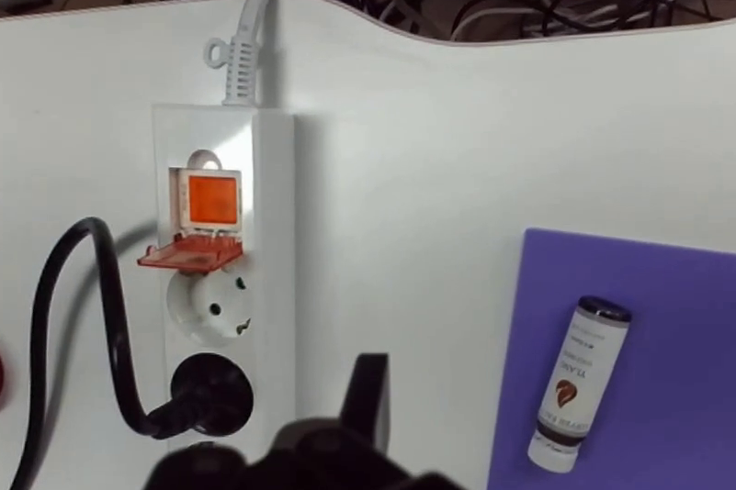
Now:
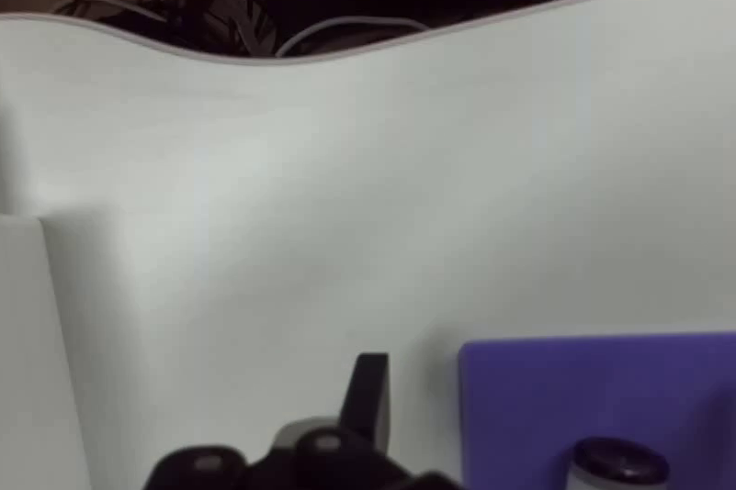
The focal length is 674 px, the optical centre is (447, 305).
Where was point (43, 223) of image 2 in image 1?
[295, 117]
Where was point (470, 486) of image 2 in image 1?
[515, 314]
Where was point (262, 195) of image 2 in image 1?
[424, 122]
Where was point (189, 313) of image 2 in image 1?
[369, 185]
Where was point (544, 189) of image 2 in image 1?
[591, 144]
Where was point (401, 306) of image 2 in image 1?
[493, 201]
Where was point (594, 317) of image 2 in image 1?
[606, 225]
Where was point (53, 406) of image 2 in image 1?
[286, 225]
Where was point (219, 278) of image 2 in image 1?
[390, 167]
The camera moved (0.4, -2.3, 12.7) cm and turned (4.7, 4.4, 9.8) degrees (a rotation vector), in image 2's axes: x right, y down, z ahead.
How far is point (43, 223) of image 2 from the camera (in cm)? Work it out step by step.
Same point in image 1: (295, 117)
Lens distortion: small
With the camera's turn undone = (295, 117) rotated by (-4.7, -4.4, -9.8) degrees = (217, 205)
Disparity in x = 217 - 43 = 174 px
Pixels from centre = 217 - 447 = -230 px
Depth = (focal length × move right - pixels from centre × move ahead) / disparity = (674 × 0.4 - (-230) × 12.7) / 174 = (269.6 - (-2921)) / 174 = 3190.6 / 174 = 18.3 cm
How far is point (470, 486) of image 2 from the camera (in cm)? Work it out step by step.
Same point in image 1: (515, 314)
Lens distortion: small
With the camera's turn undone = (515, 314) rotated by (-4.7, -4.4, -9.8) degrees = (469, 362)
Disparity in y = 362 - 486 = -124 px
Pixels from centre = 362 - 305 = 57 px
Depth = (focal length × move down - pixels from centre × move ahead) / disparity = (674 × (-2.3) - 57 × 12.7) / (-124) = (-1550.2 - 723.9) / (-124) = -2274.1 / (-124) = 18.3 cm
